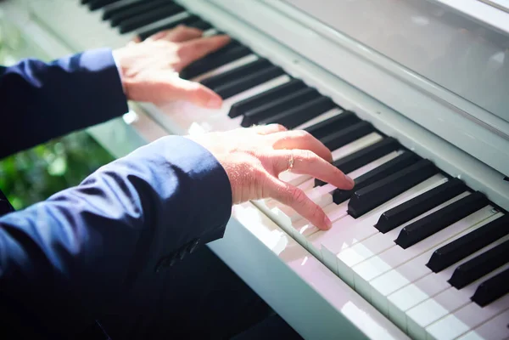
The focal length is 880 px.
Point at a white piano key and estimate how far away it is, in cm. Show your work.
Pixel: (409, 253)
Edge pixels: (355, 280), (492, 207)
Apparent size = √((492 − 355)² + (280 − 207)²) = 155 px
Actual size ≈ 13.8 cm
Depth = focal length × actual size / apparent size = 880 × 13.8 / 155 = 78.3 cm
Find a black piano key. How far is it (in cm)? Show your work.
Pixel: (440, 219)
Edge pixels: (396, 242), (485, 196)
Apparent size = √((485 − 396)² + (242 − 196)²) = 100 px
Actual size ≈ 9.1 cm
Depth = focal length × actual size / apparent size = 880 × 9.1 / 100 = 80.1 cm
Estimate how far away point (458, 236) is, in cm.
79.3
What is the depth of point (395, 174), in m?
0.853
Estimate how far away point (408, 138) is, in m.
0.882
